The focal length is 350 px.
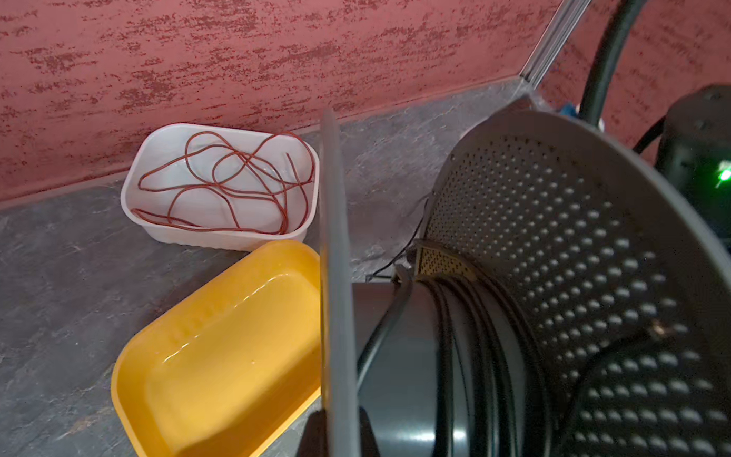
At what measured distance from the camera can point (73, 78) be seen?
396mm

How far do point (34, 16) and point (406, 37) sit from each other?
0.49 metres

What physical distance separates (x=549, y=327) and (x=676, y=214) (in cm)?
4.6

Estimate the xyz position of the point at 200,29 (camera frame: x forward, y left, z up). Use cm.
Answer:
(42.4, 20.5, 23.1)

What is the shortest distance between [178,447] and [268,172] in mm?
348

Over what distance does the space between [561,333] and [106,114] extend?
557 mm

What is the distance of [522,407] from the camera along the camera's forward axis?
0.11m

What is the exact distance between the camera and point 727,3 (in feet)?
1.82

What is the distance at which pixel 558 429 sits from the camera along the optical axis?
0.10m

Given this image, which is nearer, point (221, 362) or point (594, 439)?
point (594, 439)

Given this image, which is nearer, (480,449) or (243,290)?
(480,449)

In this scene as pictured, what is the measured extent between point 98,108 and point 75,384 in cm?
31.9

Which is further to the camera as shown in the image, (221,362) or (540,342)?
(221,362)

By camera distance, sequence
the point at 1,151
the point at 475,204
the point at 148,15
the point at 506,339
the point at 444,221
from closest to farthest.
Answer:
the point at 506,339 < the point at 475,204 < the point at 444,221 < the point at 148,15 < the point at 1,151

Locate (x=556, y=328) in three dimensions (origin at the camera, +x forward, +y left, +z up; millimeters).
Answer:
(106, -54, -26)

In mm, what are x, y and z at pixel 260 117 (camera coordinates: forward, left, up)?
(576, 176, 172)

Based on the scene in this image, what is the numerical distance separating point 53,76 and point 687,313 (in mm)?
557

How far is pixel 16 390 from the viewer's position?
1.160 ft

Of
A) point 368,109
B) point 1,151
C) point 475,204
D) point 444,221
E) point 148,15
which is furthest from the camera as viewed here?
point 368,109

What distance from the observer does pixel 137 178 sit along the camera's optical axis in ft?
1.47

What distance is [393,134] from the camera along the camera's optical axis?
64.5 centimetres

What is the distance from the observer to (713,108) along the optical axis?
0.20 metres

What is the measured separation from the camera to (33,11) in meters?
0.33
